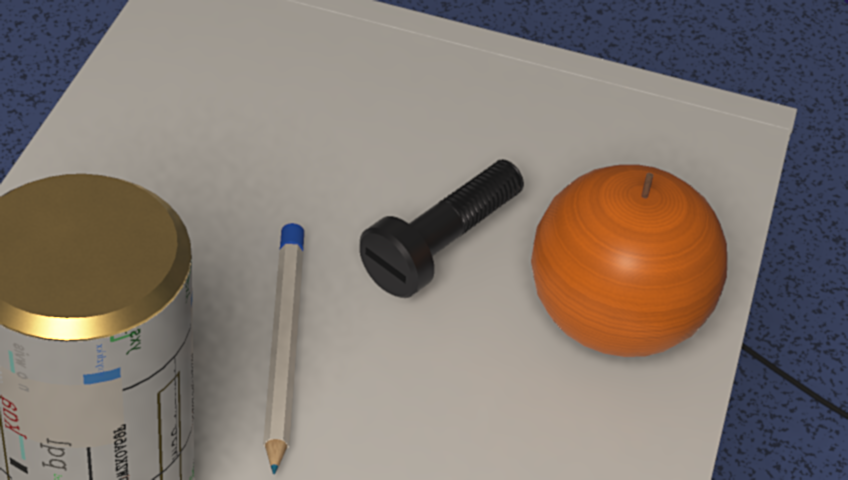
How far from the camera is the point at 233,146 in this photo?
2.361ft

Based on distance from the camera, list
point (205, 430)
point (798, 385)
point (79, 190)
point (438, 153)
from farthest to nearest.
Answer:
point (798, 385), point (438, 153), point (205, 430), point (79, 190)

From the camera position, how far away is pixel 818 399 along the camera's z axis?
1.07 metres

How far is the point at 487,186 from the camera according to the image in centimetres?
68.4

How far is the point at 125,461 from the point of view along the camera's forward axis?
0.53 m

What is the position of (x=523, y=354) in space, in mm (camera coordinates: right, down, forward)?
(37, 42, 655)

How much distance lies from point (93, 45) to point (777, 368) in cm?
52.4

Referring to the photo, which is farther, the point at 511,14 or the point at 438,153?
the point at 511,14

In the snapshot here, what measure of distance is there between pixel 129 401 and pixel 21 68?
2.464 feet

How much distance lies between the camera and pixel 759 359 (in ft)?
3.57

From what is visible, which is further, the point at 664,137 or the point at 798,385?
the point at 798,385

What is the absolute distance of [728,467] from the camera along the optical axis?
40.58 inches

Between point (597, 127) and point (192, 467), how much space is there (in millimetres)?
256

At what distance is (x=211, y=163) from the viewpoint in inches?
28.01

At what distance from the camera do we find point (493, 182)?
68.6 cm

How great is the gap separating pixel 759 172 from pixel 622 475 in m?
0.17

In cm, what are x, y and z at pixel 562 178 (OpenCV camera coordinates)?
(5.7, -2.5, 72.3)
